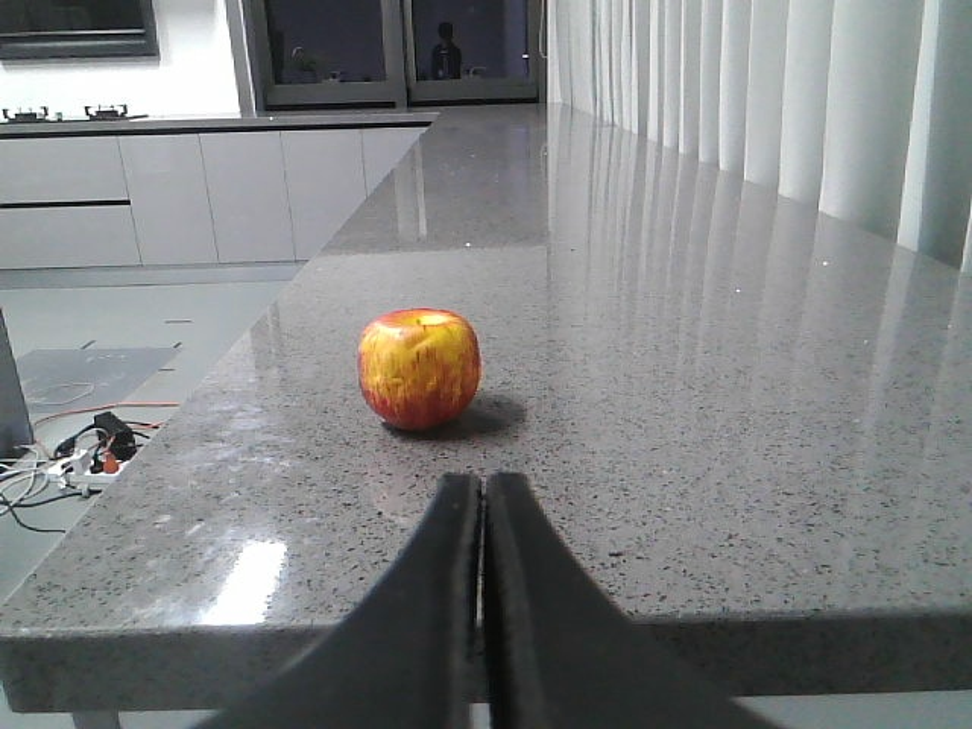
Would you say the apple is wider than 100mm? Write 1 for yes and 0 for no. 0
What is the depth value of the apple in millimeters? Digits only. 417
